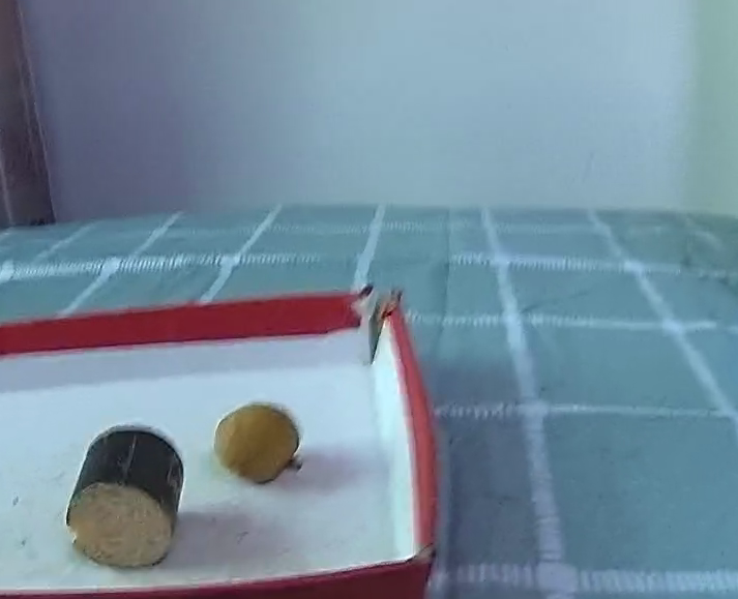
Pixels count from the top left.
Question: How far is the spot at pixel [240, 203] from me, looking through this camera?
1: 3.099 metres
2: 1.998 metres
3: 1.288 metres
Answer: 3

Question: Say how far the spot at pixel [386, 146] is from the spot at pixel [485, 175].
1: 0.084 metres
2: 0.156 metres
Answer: 2

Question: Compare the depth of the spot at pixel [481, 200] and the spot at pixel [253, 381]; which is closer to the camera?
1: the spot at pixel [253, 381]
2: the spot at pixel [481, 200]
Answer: 1

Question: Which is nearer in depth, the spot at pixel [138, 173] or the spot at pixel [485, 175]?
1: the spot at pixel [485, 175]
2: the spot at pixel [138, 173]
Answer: 1

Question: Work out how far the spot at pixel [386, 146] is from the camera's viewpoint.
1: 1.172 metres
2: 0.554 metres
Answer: 1

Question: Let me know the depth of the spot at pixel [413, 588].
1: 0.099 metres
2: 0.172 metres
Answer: 2

